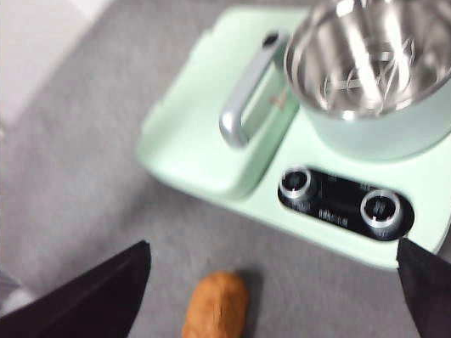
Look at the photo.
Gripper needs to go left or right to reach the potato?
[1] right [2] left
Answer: 2
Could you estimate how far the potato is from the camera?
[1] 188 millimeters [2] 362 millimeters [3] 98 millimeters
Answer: 2
